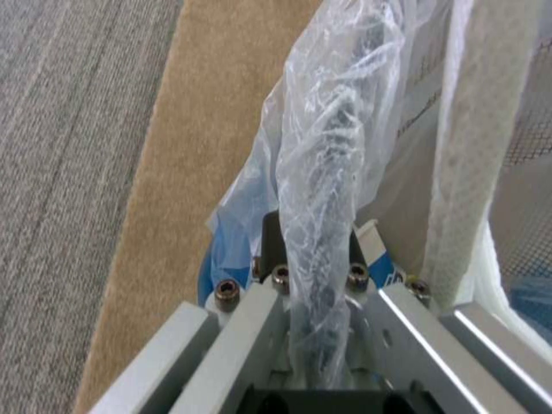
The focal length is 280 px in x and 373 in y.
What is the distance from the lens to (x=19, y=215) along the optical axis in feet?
1.17

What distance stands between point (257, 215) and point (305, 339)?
0.07m

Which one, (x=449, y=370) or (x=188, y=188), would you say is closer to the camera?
(x=449, y=370)

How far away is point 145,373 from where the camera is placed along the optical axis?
0.07 m

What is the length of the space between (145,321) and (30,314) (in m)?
0.13

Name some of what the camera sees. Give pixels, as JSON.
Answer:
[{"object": "bunched plastic liner", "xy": [322, 190]}]

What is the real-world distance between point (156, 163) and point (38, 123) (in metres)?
0.17

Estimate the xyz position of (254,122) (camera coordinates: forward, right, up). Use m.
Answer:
(0.457, -0.033, 0.104)

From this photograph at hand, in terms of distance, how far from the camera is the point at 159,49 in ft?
1.55

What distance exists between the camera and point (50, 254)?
350mm

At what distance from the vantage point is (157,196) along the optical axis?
391 millimetres

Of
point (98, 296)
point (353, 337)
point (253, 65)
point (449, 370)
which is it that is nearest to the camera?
point (449, 370)

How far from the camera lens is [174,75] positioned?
45.6 cm

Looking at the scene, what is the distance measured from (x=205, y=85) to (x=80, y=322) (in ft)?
1.01

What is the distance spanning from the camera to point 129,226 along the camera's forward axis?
374 mm

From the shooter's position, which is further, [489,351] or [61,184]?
[61,184]

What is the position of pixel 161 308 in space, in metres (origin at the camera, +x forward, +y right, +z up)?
(0.352, -0.143, -0.095)

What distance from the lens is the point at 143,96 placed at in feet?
1.44
